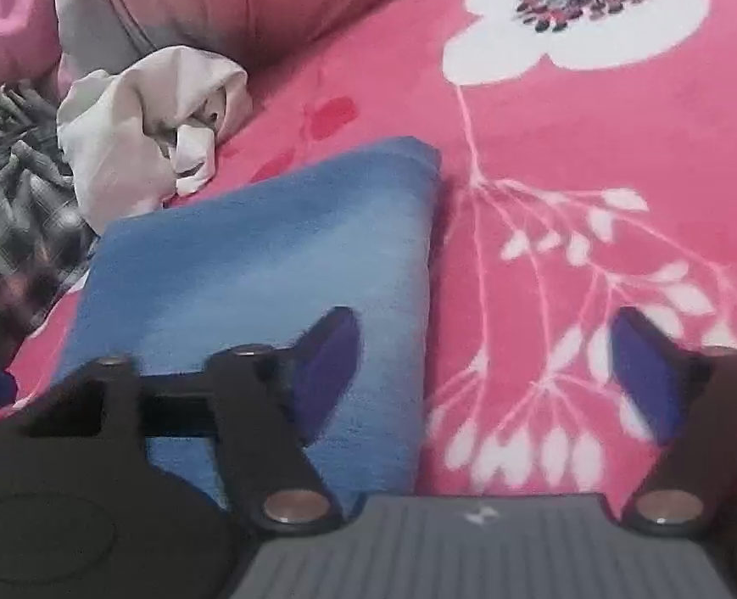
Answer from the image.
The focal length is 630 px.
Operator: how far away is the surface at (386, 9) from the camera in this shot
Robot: 22.1 in.
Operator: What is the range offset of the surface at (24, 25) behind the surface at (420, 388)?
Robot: 13.6 in.
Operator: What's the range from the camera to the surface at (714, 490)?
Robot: 2.3 in.
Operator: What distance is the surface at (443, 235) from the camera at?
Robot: 11.9 in.
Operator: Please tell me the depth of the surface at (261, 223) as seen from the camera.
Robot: 12.7 in.
